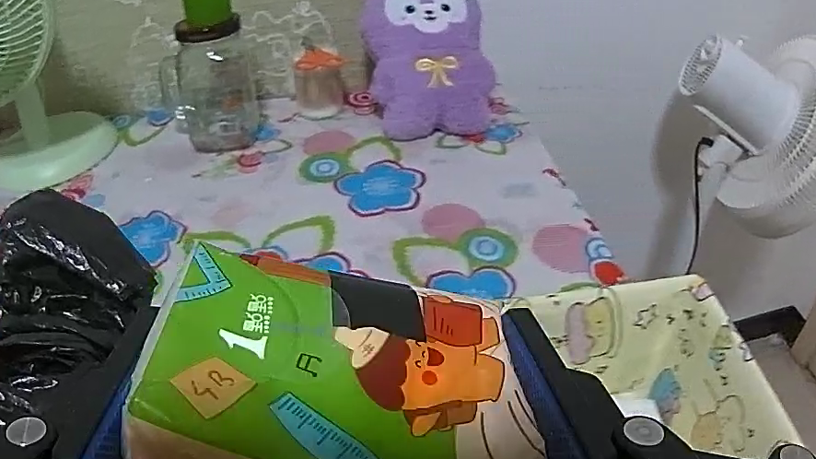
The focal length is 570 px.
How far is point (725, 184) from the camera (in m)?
0.640
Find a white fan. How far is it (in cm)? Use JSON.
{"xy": [791, 149], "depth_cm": 53.3}
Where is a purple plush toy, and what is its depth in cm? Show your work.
Pixel: (423, 16)
Opposite edges: (368, 48), (480, 29)
Span in the image = √((480 − 368)² + (48 − 29)²) = 114 px
Real span ≈ 12.6 cm
Distance = focal length × real span ÷ span in the image = 570 × 12.6 ÷ 114 = 63.0 cm
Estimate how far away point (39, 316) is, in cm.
13.8
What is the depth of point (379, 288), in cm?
11.2
